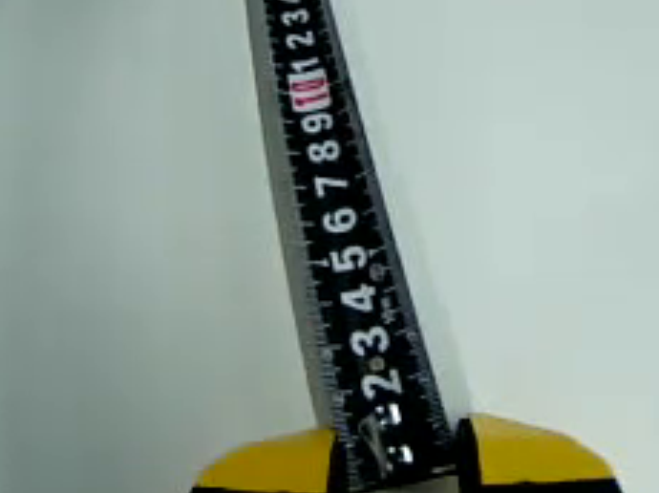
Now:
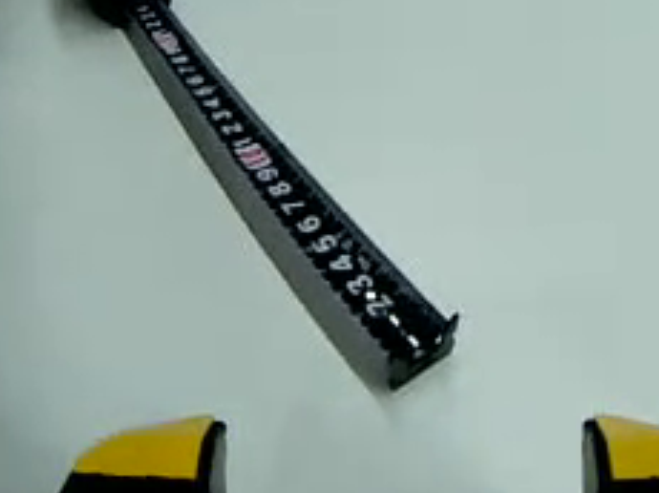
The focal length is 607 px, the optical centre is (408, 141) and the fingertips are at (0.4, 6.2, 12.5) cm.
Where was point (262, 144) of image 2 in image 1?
[328, 73]
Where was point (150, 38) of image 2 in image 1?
out of view
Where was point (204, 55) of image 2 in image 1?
out of view
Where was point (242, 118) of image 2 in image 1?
[317, 27]
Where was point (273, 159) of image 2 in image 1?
[334, 100]
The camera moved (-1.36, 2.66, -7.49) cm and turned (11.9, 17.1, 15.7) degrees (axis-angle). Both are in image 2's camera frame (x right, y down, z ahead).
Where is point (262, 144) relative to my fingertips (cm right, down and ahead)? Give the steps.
In image 1: (328, 73)
Lens distortion: small
Corrected for the turn = (328, 73) rotated by (-11.9, -17.1, -15.7) degrees = (132, 252)
Parallax in x = 132 - 262 = -130 px
Pixels from centre = 132 - 408 = -276 px
Depth = (focal length * move right - pixels from centre * move ahead) / parallax = (607 * (-1.36) - (-276) * (-7.49)) / (-130) = (-825.52 - 2067.24) / (-130) = -2892.76 / (-130) = 22.3 cm
Right of the camera = (x - centre x) * depth / focal length = (262 - 408) * 22.3 / 607 = -5.4 cm
Down from the camera = (y - centre y) * depth / focal length = (144 - 141) * 22.3 / 607 = 0.1 cm
From the fingertips = (right, down, depth) - fingertips = (-5.4, 0.1, 22.3) - (0.4, 6.2, 12.5) = (-5.8, -6.1, 9.8) cm
If I closed now, would that point be between the fingertips? no
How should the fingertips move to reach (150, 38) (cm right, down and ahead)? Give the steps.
In image 1: out of view, so can't triangulate
Depth by eye ≈ 28.0 cm
Right of the camera ≈ -12.9 cm
Down from the camera ≈ -5.1 cm
From the fingertips = (right, down, depth) - fingertips = (-12.9, -5.1, 28.0) - (0.4, 6.2, 12.5) = (-13.3, -11.3, 15.5) cm
If I closed now, would that point be between the fingertips? no
